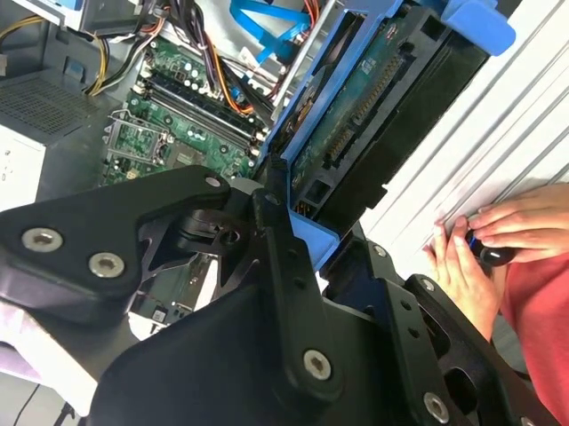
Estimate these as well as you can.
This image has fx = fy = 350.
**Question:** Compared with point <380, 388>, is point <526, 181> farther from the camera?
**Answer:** yes

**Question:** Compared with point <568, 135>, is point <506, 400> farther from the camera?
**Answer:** no

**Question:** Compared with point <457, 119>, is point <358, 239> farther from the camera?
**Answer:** no

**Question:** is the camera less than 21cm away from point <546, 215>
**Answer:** no

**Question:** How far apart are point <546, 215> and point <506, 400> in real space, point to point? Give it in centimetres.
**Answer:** 43.0cm

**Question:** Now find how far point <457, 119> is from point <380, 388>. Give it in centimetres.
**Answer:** 43.0cm

